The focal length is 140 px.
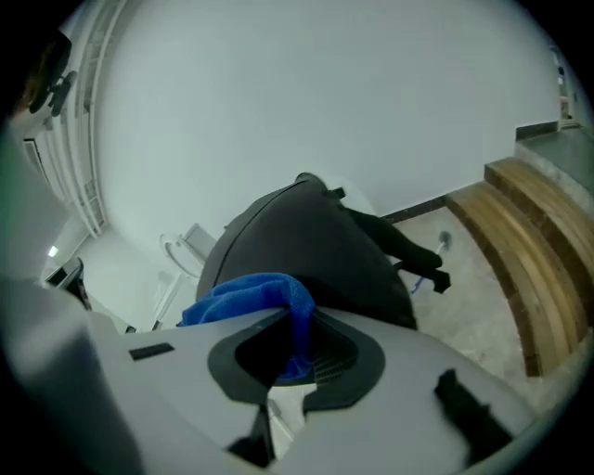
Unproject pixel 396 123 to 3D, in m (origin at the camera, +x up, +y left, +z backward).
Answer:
(0.519, -0.441, -0.454)

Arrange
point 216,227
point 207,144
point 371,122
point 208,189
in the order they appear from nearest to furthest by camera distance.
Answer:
point 371,122 < point 207,144 < point 208,189 < point 216,227

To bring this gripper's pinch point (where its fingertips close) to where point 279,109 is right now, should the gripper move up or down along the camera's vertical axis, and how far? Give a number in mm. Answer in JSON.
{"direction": "up", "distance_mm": 636}

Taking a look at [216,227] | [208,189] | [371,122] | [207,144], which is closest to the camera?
[371,122]

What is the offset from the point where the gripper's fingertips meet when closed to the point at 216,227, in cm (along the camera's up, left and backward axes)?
(13.6, 73.5, -102.2)

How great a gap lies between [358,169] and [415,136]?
1.102 ft

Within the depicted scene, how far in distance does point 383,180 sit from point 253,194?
77.5cm

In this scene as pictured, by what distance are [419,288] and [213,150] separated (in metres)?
1.345

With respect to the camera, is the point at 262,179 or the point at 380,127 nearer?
the point at 380,127

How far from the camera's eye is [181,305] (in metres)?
1.167

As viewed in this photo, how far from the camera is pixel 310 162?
66.8cm

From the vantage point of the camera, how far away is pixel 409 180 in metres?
0.629

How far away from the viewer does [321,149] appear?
61.5 cm

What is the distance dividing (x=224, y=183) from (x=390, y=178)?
3.289 feet

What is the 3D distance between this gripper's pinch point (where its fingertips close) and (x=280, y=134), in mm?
738

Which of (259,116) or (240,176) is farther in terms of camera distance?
(240,176)

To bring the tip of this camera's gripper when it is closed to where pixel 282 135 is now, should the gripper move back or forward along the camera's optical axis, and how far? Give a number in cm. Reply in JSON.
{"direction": "forward", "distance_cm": 48.4}

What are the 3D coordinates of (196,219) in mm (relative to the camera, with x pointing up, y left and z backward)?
(162, 946, -1093)

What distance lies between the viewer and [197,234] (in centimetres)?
65.7

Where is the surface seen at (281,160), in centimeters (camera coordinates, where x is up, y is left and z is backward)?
(40.4, 9.8, -68.0)

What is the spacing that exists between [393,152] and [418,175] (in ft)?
0.672

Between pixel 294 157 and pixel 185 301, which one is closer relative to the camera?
pixel 294 157

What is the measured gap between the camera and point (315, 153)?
0.631 metres

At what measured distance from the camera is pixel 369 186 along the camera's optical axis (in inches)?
27.89

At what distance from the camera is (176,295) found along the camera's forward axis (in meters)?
1.164

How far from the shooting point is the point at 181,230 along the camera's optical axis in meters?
1.250

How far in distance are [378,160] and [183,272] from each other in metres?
1.360
